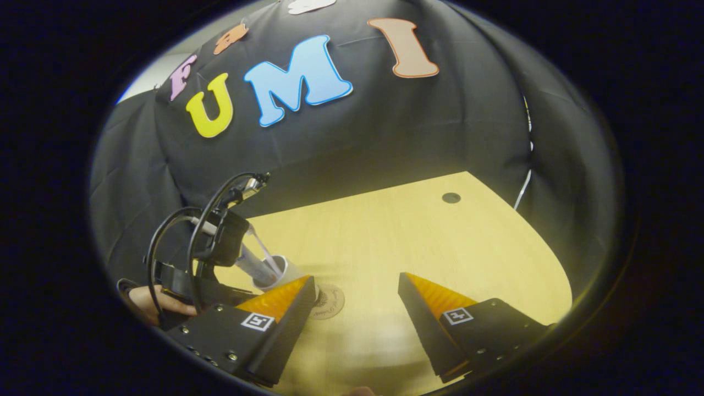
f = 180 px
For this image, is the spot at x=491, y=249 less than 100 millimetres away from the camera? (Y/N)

N

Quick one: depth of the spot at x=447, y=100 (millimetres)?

Around 395 millimetres

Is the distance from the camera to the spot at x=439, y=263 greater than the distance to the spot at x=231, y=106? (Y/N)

N

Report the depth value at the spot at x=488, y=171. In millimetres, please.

Around 497 millimetres

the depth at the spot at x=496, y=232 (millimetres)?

Around 296 millimetres

